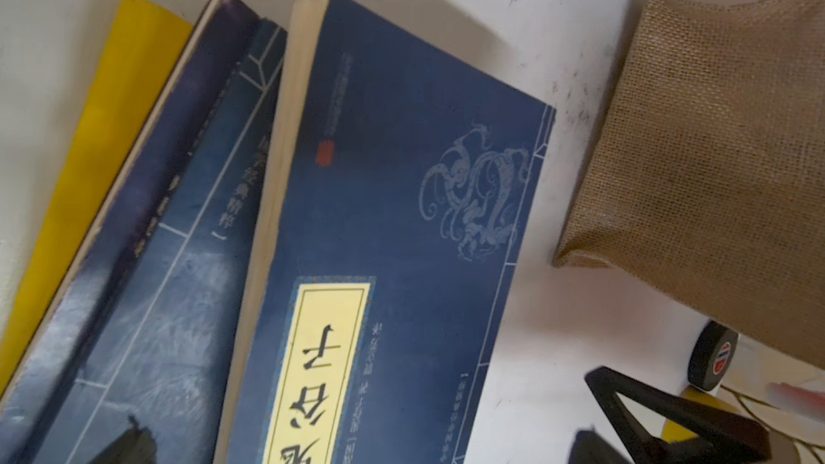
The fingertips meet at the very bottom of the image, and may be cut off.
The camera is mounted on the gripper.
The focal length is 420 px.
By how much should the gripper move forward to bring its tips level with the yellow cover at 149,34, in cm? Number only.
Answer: 7.9
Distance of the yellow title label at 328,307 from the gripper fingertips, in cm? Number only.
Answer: 5.4
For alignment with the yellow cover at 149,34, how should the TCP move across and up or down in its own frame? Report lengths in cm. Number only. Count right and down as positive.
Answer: [-6.7, -7.7]
